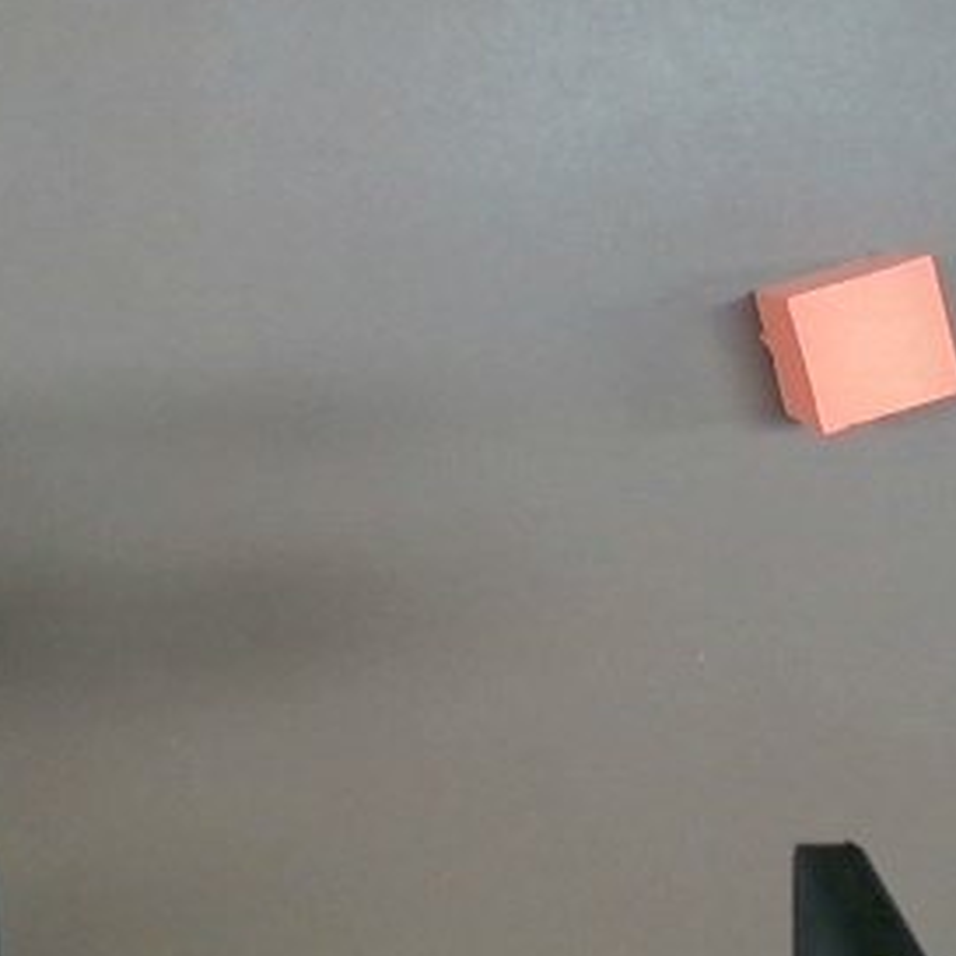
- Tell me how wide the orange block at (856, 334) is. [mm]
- Around 71 mm
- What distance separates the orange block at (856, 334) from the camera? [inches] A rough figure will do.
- Around 22 in
